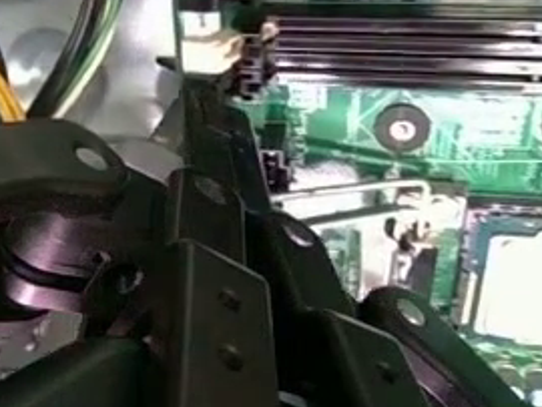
How far away from the viewer does the spot at pixel <450, 111> sit in mm? Answer in a sentence. The photo places the spot at pixel <450, 111> at a depth of 177 millimetres.
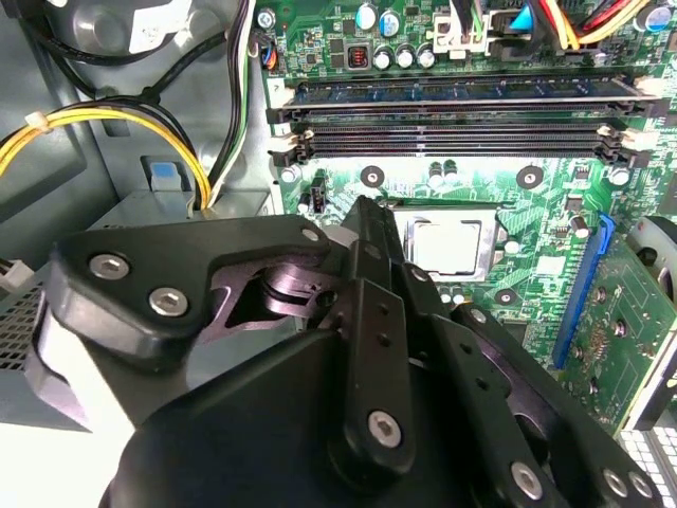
How far away from the viewer does the spot at pixel <74, 38> sit in mm? Answer in a sentence. The photo places the spot at pixel <74, 38> at a depth of 204 millimetres.
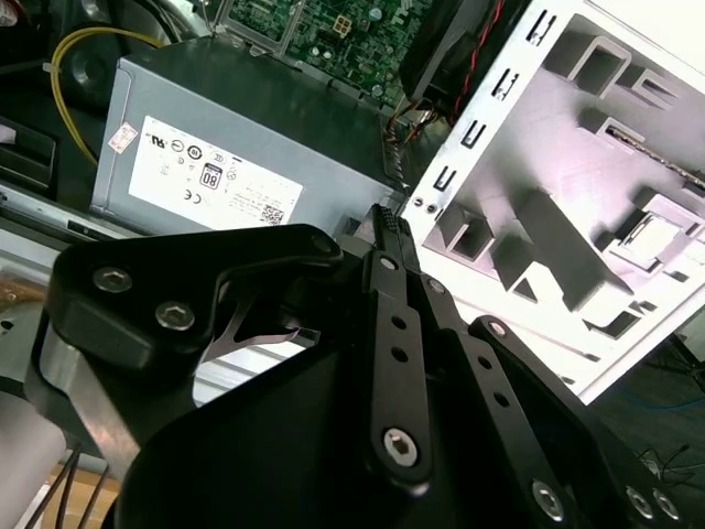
How far away from the viewer does the spot at pixel <246, 50> sit in mm? Answer in a sentence. The photo places the spot at pixel <246, 50> at a depth of 293 millimetres.
